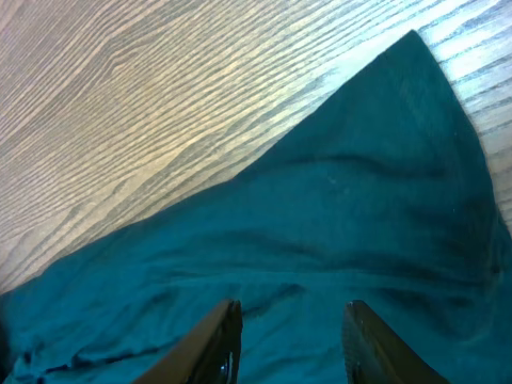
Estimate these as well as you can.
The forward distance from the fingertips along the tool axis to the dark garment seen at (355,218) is 11 centimetres.
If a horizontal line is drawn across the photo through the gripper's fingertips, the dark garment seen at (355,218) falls above it.
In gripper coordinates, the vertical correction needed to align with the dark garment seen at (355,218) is 3 centimetres down.
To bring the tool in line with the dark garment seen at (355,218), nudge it right.
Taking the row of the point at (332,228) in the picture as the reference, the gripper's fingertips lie below it.
